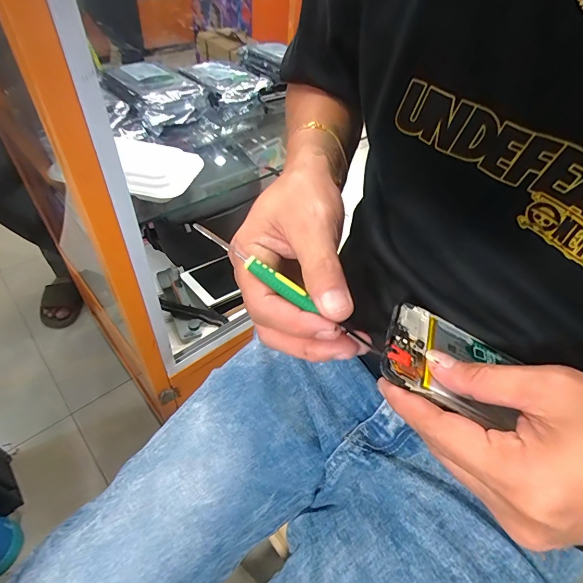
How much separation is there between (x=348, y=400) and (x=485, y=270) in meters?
0.158

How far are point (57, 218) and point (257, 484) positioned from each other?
841 millimetres

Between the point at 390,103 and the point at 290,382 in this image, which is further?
the point at 290,382

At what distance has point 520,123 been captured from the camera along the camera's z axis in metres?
0.196

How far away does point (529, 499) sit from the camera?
14.4 centimetres

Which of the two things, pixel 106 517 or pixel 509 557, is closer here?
pixel 509 557

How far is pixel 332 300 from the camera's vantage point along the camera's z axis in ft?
0.639

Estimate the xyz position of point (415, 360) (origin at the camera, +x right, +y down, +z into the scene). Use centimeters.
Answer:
(7.2, 4.0, 21.8)

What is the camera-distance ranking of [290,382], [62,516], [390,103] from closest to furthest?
1. [390,103]
2. [290,382]
3. [62,516]

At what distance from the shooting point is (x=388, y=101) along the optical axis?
0.802ft

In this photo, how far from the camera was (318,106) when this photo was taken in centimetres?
34.3

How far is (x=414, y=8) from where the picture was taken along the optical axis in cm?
20.6

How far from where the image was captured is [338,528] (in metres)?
0.301

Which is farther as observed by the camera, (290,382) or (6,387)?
(6,387)

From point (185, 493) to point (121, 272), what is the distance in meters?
0.496

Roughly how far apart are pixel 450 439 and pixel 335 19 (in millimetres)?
288

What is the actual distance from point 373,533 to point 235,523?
0.113 meters

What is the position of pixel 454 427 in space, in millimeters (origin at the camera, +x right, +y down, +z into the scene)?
(75, 63, 173)

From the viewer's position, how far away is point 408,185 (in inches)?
10.41

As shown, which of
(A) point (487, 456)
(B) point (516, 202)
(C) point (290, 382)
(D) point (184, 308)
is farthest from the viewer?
(D) point (184, 308)

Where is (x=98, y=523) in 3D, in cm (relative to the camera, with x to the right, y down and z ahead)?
(-15.3, 18.4, 29.7)

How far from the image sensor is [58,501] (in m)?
0.774

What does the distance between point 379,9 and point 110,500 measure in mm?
412
